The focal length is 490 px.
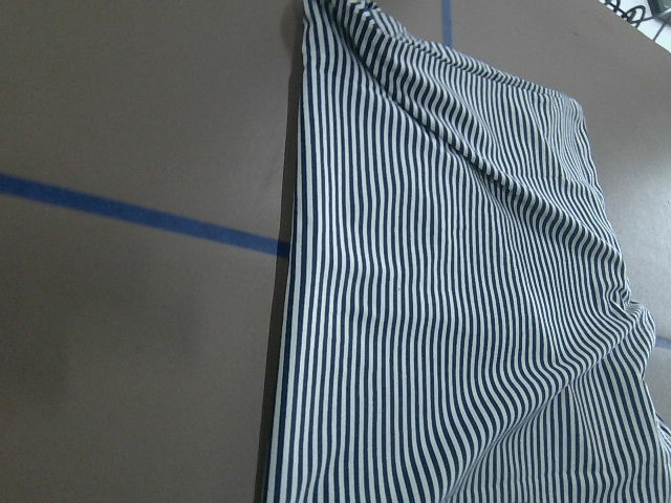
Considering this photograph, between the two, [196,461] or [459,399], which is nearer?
[196,461]

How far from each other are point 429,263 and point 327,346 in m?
0.10

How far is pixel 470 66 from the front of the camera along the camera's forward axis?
0.38m

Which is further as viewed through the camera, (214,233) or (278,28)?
(278,28)

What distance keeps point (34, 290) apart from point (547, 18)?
1.729 feet

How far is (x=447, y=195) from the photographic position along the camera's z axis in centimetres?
35.3

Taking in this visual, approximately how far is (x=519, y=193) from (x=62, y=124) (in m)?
0.32

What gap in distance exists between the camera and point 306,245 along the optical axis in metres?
0.29

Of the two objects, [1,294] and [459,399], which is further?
[459,399]

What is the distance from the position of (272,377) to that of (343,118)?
0.565 feet

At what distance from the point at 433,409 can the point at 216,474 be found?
0.14 m

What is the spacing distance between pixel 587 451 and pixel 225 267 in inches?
11.20

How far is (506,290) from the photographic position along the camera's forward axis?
1.174 ft

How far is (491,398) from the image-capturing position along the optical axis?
320mm

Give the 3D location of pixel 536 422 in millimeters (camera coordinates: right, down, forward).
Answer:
(139, 117, 338)

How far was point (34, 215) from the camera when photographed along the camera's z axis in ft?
0.73

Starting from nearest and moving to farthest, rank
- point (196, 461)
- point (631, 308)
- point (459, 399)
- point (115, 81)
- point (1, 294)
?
point (1, 294), point (196, 461), point (115, 81), point (459, 399), point (631, 308)

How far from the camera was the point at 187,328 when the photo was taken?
244 mm

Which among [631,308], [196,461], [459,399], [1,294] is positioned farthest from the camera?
[631,308]

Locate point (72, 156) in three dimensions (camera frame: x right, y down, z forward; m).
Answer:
(-0.128, -0.048, 0.238)

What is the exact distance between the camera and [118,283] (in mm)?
233

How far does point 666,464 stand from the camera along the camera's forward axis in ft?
1.17

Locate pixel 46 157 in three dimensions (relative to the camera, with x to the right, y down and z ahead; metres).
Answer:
(-0.138, -0.046, 0.232)
